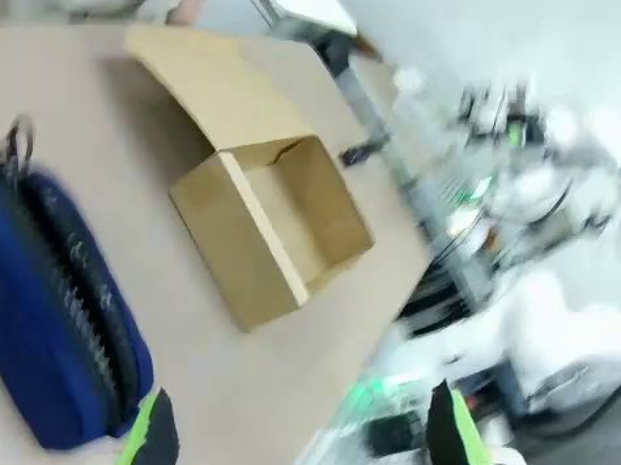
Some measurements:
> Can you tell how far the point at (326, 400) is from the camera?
approximately 58.4 centimeters
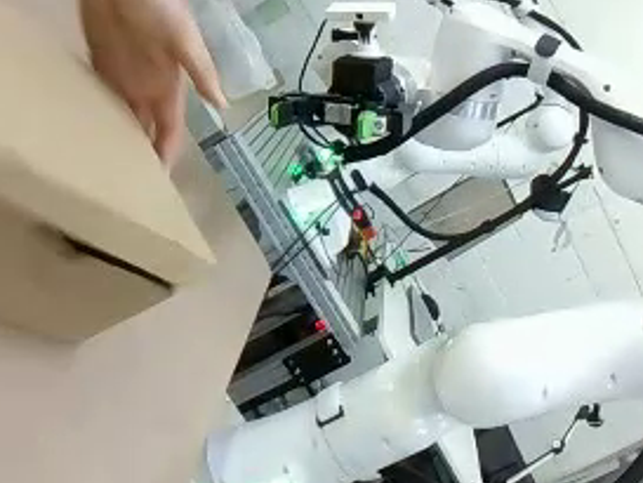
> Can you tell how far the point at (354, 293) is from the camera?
approximately 227.8 centimeters
